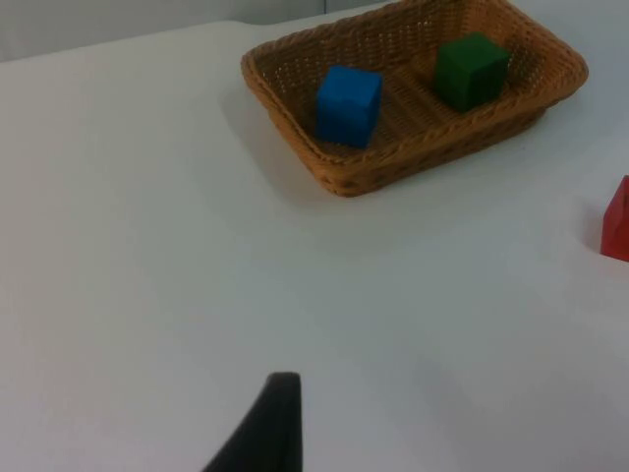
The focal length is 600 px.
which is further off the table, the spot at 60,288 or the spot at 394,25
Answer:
the spot at 394,25
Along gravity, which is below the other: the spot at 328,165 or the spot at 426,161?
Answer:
the spot at 426,161
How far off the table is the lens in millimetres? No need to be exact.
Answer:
393 mm
